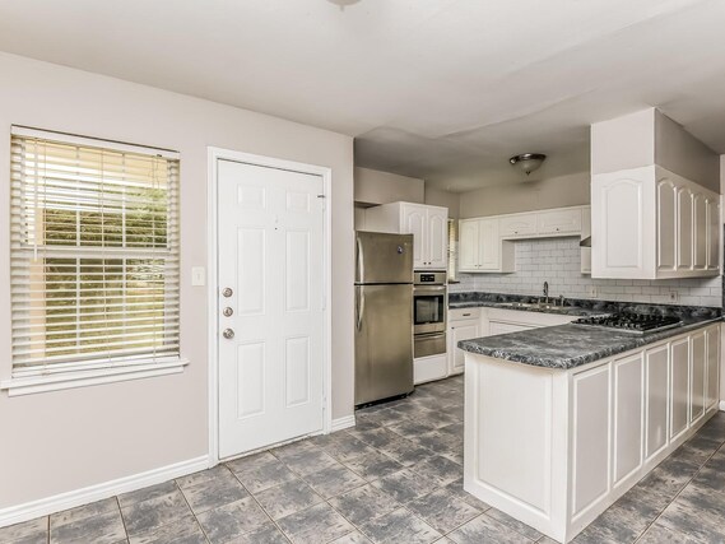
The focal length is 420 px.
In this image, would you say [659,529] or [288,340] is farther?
[288,340]

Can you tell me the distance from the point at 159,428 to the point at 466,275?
14.7ft

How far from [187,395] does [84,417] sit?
55cm

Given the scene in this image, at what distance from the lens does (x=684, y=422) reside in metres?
3.05

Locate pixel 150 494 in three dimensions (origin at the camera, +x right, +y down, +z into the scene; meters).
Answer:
(-1.24, 1.32, 2.51)

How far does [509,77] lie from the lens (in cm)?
238

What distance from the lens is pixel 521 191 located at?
17.7 feet

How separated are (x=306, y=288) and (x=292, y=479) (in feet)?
4.43

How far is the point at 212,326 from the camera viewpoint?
285cm

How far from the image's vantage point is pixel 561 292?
508 centimetres

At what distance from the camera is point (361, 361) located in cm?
392

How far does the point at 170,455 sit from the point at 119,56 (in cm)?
235

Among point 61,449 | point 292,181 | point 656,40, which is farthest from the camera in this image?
point 292,181

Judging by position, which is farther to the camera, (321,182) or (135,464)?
(321,182)

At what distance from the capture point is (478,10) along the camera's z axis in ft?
5.80

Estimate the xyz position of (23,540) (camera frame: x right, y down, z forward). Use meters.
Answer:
(-1.66, 1.32, 2.10)

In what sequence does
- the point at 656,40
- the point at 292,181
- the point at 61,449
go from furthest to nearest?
the point at 292,181, the point at 61,449, the point at 656,40

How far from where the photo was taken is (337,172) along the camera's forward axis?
346cm

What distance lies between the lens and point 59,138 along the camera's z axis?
237 centimetres

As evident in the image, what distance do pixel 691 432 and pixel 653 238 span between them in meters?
1.63

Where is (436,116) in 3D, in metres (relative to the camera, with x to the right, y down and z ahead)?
(0.54, -1.14, 3.03)

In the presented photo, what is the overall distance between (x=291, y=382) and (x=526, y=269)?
12.0 ft

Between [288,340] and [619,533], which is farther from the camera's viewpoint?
[288,340]
